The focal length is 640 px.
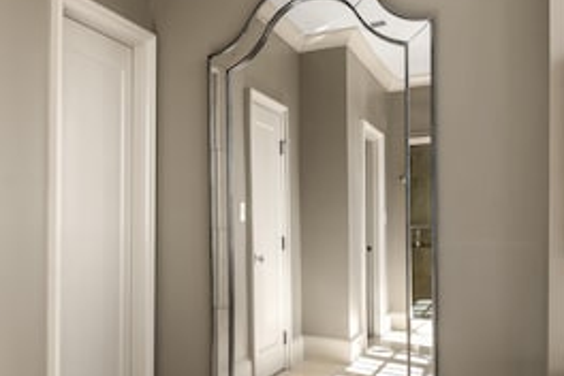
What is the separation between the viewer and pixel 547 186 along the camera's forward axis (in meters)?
2.67

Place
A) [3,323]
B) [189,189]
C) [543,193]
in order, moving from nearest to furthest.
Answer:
[3,323] < [543,193] < [189,189]

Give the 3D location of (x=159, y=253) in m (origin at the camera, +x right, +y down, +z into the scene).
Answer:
(-0.63, 0.33, 3.20)

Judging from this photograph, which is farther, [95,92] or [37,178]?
[95,92]

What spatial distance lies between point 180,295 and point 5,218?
1.15 m

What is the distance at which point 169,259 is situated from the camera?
3.19m

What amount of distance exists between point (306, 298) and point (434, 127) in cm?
90

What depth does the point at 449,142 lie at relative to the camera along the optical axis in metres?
2.83

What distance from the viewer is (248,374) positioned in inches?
119

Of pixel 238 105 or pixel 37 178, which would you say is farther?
pixel 238 105

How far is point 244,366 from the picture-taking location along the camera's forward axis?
3.04 metres

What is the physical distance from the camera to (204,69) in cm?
321

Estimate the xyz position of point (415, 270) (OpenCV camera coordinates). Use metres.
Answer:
(0.52, 0.35, 2.82)

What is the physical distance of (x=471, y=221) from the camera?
277 centimetres

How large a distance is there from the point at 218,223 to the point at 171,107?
2.09 ft

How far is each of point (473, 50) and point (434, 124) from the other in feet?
1.02

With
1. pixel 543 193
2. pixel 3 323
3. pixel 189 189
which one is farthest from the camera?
pixel 189 189

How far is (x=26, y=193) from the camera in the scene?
91.4 inches

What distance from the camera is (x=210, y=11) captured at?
3223mm

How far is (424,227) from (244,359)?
1.01 metres

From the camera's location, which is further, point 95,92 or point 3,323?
point 95,92

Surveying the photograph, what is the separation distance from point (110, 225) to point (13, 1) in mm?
1101

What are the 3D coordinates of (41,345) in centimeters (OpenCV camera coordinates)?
(-94, 62, 236)
